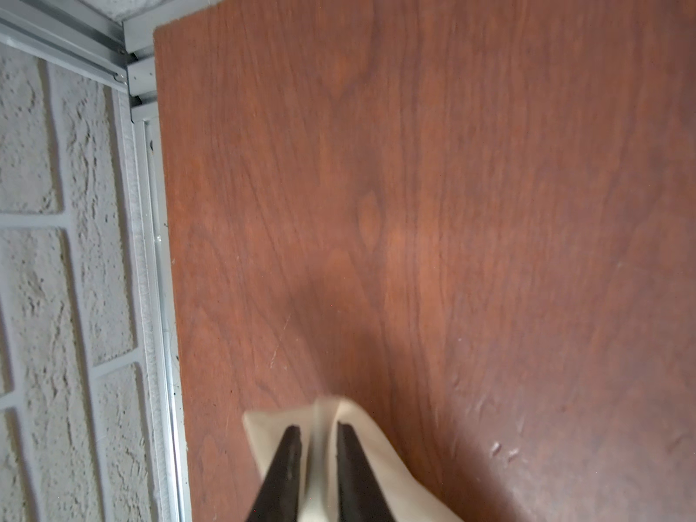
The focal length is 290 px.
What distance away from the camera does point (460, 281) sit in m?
0.151

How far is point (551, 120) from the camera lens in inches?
5.31

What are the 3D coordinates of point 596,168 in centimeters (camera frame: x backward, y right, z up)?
(-13.2, 10.1, 3.5)

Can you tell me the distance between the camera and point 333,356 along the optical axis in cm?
17.6

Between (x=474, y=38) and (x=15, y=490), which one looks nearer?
(x=474, y=38)

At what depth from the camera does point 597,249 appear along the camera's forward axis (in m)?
0.134

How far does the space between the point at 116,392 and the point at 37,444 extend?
60mm

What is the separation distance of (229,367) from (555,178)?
8.55 inches

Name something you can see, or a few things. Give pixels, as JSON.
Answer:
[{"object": "beige sleeve", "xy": [385, 480]}]

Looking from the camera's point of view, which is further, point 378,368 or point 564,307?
point 378,368

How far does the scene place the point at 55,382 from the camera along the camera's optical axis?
20.7 cm

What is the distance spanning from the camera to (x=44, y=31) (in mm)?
193

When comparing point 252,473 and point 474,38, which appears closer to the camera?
point 474,38

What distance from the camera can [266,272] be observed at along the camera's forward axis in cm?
18.8

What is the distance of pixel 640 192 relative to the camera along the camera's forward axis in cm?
12.8

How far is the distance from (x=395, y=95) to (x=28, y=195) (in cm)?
26.4

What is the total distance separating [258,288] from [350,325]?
0.220ft

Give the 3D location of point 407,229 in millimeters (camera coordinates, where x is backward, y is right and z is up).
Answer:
(-157, 30, 15)
